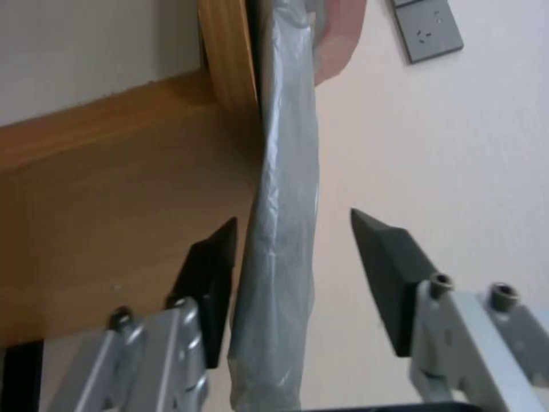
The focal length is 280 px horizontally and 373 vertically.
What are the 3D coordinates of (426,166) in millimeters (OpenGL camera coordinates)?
(228, 45, -408)

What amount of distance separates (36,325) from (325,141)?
1.351 ft

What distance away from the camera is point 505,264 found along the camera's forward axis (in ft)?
1.198

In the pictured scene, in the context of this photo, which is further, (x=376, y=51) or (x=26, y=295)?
(x=376, y=51)

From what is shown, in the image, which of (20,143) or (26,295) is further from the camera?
(26,295)

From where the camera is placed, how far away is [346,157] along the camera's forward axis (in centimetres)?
42.4

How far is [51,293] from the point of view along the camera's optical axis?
223 millimetres

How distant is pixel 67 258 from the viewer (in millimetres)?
170

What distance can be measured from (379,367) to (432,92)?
0.322 meters

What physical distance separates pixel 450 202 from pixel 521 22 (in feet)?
0.882

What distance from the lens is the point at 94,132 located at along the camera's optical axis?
0.092 m

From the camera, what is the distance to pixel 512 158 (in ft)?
1.298

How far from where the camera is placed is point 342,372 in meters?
0.358

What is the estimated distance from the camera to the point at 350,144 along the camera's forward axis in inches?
16.86

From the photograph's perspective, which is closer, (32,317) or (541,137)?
(32,317)

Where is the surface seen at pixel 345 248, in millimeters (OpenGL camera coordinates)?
(103, -43, -394)

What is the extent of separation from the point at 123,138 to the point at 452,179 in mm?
437
